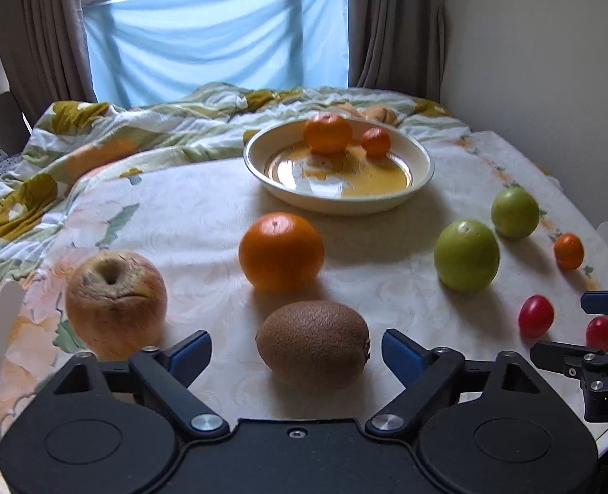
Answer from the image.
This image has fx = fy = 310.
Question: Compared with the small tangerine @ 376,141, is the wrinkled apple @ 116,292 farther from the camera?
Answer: nope

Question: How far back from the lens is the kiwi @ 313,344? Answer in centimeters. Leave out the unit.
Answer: 14.5

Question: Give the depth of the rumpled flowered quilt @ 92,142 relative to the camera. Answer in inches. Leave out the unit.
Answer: 27.9

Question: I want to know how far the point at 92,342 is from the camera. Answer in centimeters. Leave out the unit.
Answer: 13.6

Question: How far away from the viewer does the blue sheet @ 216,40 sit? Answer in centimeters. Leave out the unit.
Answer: 117.1

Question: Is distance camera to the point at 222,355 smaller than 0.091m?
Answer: nope

